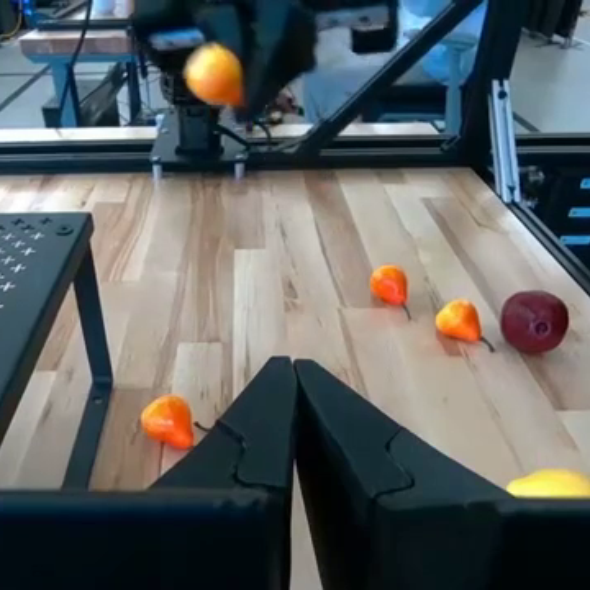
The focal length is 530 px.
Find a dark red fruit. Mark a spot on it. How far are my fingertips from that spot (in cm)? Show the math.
Where the fingertips would meet: pixel (292, 393), depth ≈ 11.0 cm
Dark red fruit: pixel (536, 320), depth ≈ 38.4 cm
Forward = object depth - fingertip depth = 38.4 - 11.0 = 27.4 cm
Right of the fingertips ≈ 20.4 cm
Down from the fingertips ≈ -0.5 cm
Total distance = √(forward² + right² + down²) = √(27.4² + 20.4² + (-0.5)²) = 34.2 cm
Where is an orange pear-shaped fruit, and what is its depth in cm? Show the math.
Pixel: (164, 415)
Edge pixels: (141, 422), (190, 422)
Size in pixels = 190 - 141 = 49 px
Actual size ≈ 3.0 cm
Distance from the camera = focal length · actual size / size in pixels = 530 · 3.0 / 49 = 32.4 cm
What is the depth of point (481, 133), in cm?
67.8
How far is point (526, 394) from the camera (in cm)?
37.4
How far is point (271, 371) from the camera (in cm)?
9.8
